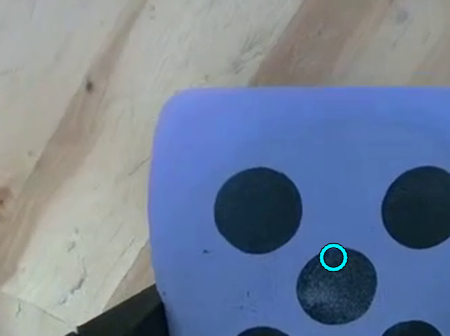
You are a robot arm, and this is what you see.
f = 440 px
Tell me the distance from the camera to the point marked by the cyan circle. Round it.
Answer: Approx. 9 centimetres
